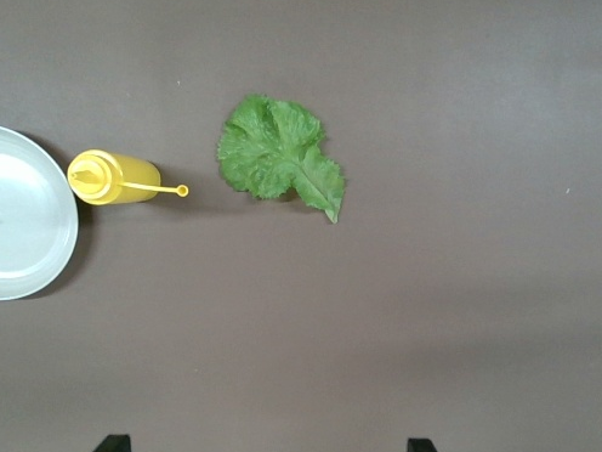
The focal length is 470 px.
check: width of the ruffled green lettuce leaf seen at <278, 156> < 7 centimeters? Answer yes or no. no
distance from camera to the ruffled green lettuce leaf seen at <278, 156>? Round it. The depth is 53 centimeters.
